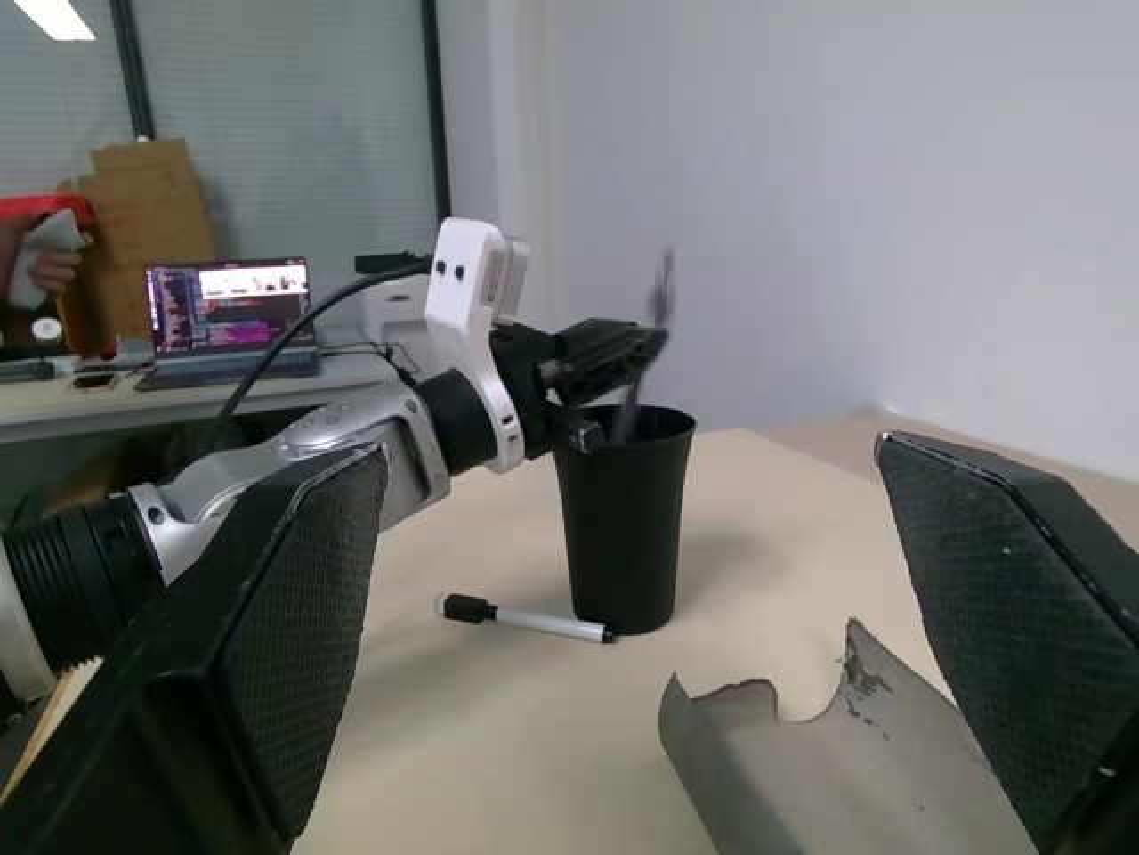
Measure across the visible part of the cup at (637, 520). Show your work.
Physical size ≈ 6.2 cm
Opposite edges: (563, 512), (678, 525)
Apparent size = √((678 − 563)² + (525 − 512)²) = 116 px
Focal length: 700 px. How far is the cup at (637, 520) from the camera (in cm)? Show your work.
Distance from the camera = focal length × physical size / apparent size = 700 × 6.2 / 116 = 37.4 cm
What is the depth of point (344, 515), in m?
0.084
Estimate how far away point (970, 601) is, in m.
0.078
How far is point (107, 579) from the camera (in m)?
0.237
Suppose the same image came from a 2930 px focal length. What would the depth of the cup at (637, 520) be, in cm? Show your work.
Distance from the camera = focal length × physical size / apparent size = 2930 × 6.2 / 116 = 156.6 cm
